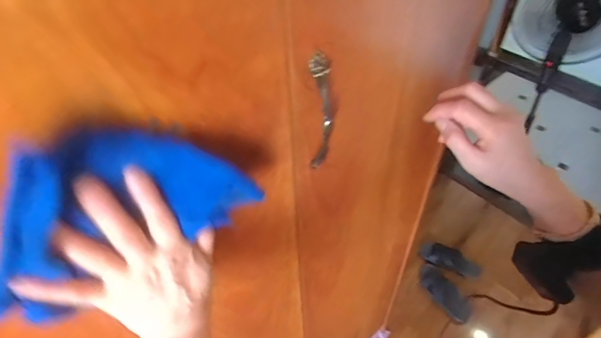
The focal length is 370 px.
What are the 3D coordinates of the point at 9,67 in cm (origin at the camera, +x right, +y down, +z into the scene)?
(-15.2, -5.3, 20.1)

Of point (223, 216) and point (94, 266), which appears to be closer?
point (94, 266)

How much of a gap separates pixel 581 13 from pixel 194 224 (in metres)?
1.451

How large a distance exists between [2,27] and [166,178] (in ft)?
0.430

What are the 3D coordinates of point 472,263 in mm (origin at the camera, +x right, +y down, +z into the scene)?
(762, 416, 1629)

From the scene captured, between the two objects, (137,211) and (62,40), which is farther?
(137,211)

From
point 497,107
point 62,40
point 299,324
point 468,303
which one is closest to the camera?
point 62,40

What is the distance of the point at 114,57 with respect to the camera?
0.760 ft

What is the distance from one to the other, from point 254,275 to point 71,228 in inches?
11.24

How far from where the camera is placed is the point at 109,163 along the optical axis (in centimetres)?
26.3

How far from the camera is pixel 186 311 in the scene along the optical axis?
1.068 ft

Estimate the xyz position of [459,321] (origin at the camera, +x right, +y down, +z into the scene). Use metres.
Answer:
(0.621, 0.594, 1.443)

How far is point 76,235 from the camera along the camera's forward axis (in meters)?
0.266

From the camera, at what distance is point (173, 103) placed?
0.907 ft

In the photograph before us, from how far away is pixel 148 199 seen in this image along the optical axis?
0.944 ft

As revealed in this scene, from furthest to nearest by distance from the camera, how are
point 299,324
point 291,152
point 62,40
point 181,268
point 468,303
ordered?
point 468,303, point 299,324, point 291,152, point 181,268, point 62,40

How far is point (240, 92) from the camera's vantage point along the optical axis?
31.1 cm

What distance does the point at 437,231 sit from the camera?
1705 millimetres

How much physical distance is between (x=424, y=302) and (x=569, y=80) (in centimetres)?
183.6

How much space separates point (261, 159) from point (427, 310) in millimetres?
1325

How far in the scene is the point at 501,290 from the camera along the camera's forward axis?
1.590m

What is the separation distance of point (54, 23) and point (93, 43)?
0.021 meters

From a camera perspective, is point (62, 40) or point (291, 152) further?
point (291, 152)
